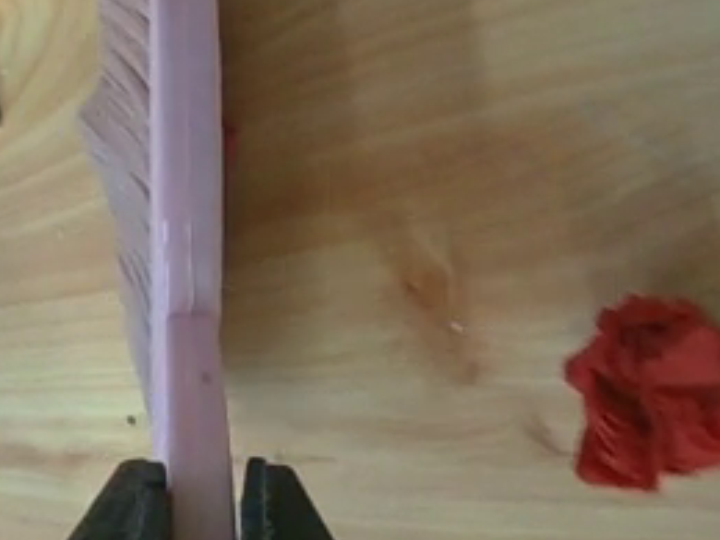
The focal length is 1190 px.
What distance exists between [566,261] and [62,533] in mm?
217

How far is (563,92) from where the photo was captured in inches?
8.02

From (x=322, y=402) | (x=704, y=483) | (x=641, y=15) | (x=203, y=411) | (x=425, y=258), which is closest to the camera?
(x=203, y=411)

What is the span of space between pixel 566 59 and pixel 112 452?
0.188 metres

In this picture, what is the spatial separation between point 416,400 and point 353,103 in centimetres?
6.2

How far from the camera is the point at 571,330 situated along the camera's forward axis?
0.218 metres

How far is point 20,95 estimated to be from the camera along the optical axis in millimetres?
301

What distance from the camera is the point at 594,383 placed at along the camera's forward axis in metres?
0.192

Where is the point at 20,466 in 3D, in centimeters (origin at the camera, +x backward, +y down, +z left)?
(-37.0, 6.3, 11.0)

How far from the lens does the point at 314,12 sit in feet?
0.757

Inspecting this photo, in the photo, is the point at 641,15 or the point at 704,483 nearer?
the point at 641,15

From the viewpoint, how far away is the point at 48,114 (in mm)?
297

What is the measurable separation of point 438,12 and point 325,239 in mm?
57

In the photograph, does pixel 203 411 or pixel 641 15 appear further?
pixel 641 15

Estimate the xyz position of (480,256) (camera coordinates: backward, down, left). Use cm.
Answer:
(-22.5, -0.2, -2.1)

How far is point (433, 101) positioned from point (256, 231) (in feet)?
0.195

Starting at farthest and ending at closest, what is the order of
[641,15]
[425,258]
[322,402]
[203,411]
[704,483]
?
[322,402] → [425,258] → [704,483] → [641,15] → [203,411]

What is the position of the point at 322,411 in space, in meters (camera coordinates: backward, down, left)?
(-0.268, 0.032, 0.009)

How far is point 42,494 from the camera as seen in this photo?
367 mm

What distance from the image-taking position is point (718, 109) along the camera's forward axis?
18.8 centimetres

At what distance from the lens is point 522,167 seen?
0.214m

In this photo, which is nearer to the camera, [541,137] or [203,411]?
[203,411]

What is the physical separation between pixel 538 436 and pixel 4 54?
167mm
